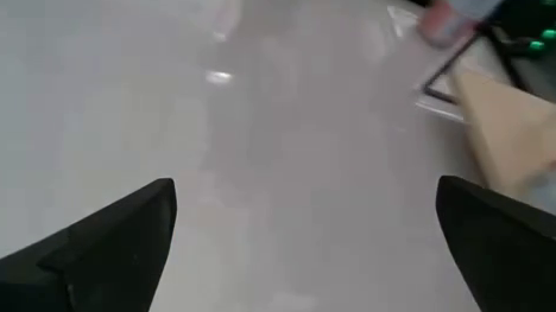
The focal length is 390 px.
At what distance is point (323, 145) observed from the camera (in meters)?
0.346

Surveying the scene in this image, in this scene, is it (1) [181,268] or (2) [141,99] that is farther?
(2) [141,99]

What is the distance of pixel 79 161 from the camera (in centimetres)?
24.3

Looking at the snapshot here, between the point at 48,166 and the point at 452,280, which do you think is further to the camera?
the point at 452,280

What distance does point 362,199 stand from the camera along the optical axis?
12.98 inches

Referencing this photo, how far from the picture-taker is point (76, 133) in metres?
0.253

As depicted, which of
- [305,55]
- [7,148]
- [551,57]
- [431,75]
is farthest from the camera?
[551,57]

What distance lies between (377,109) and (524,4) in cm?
357.0

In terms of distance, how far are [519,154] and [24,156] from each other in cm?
43.0

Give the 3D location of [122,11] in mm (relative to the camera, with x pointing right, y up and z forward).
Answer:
(-139, 130, 334)

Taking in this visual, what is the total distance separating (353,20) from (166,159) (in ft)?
1.122

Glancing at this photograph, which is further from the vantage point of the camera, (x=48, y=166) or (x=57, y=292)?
(x=48, y=166)

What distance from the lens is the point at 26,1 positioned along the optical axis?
0.295 metres

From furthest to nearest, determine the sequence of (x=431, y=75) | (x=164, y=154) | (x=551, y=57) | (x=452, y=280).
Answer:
(x=551, y=57)
(x=431, y=75)
(x=452, y=280)
(x=164, y=154)

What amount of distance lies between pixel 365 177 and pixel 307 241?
94mm

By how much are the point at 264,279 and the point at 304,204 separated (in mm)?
70

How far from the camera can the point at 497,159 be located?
36.6 cm

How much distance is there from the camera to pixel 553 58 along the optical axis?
3.132m

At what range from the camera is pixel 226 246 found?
255mm

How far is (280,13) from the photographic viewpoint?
439 millimetres

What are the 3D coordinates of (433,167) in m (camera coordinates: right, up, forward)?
(0.158, -0.012, 0.394)

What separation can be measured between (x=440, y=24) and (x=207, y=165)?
1.367 ft

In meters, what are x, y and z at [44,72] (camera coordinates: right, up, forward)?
(-0.167, 0.059, 0.267)
